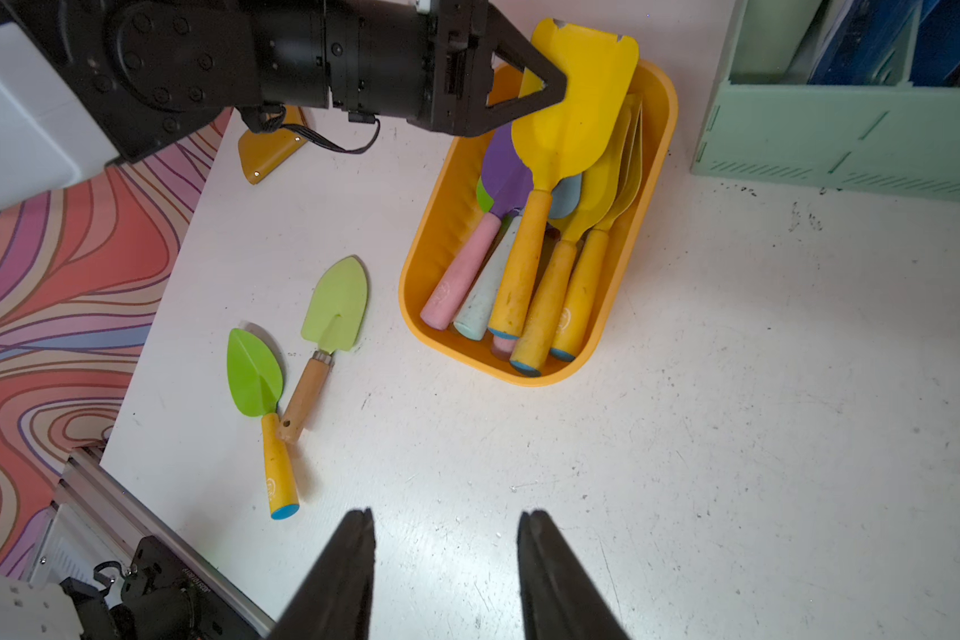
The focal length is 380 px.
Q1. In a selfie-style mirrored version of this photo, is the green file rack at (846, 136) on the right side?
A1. No

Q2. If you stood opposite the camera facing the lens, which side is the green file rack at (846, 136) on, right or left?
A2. Left

